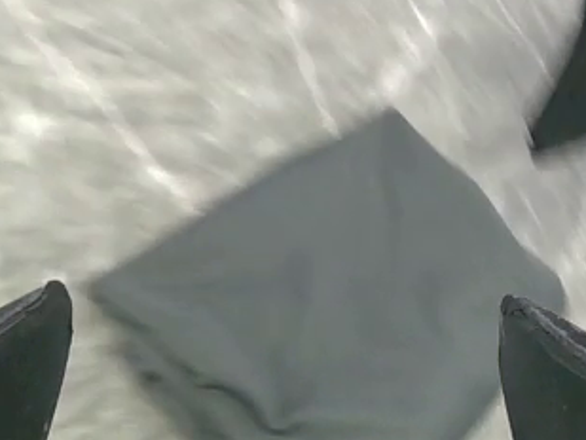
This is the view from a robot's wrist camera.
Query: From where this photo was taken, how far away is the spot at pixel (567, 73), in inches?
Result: Looks like 15.2 inches.
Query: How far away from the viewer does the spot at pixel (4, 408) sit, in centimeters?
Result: Its depth is about 12.0 centimeters.
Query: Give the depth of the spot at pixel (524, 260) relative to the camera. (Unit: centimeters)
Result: The depth is 51.1 centimeters.
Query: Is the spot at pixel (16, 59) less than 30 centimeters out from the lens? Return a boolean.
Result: False
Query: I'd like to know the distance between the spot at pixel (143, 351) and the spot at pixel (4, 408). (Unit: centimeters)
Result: It comes to 26.6 centimeters.
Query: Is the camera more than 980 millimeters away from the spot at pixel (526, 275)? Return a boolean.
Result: False
